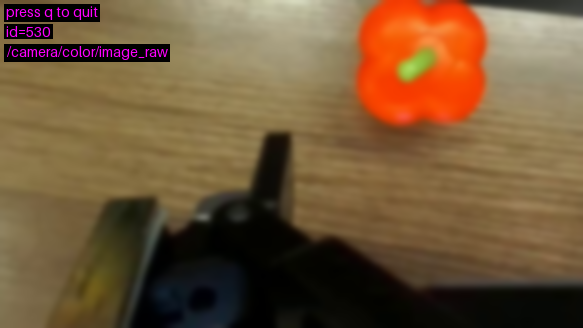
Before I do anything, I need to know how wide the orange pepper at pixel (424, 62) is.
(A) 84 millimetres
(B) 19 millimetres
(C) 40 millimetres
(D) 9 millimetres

C

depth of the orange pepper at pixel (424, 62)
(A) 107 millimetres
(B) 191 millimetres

B

